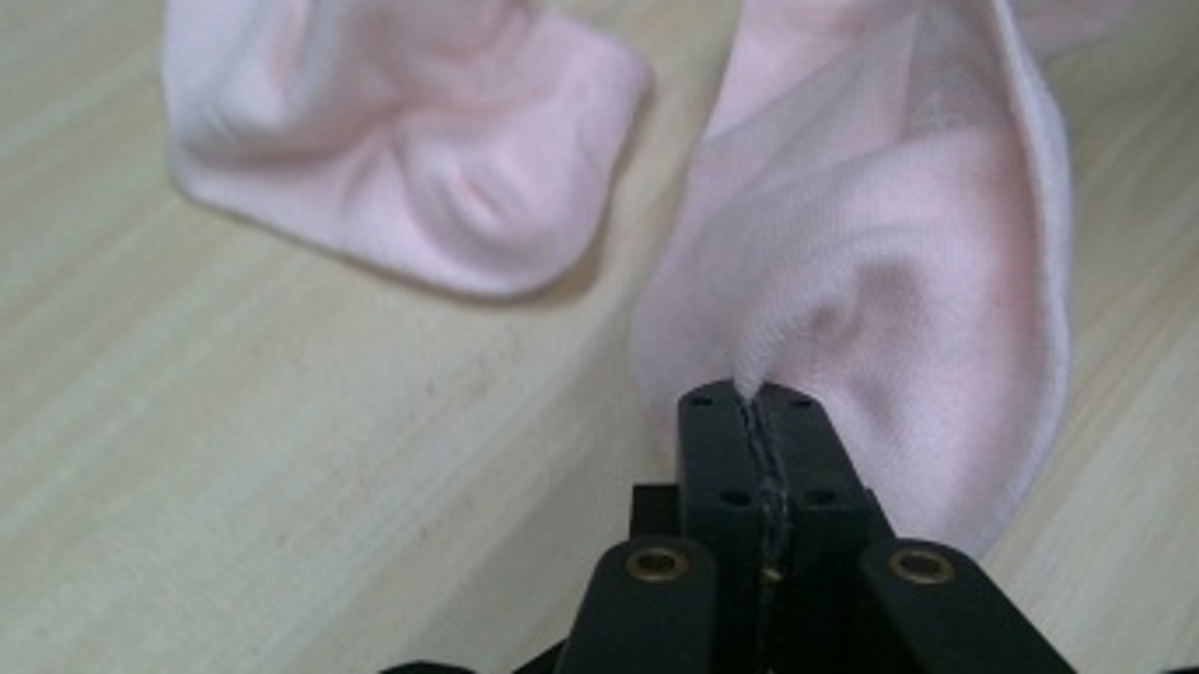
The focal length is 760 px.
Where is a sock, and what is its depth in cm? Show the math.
Position in the image: (403, 120)
Edge pixels: (173, 143), (620, 143)
Size in the image = 620 - 173 = 447 px
Actual size: about 9.3 cm
Depth = focal length * actual size / size in the image = 760 * 9.3 / 447 = 15.8 cm
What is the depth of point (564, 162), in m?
0.158
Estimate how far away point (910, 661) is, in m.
0.061
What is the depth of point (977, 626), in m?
0.063
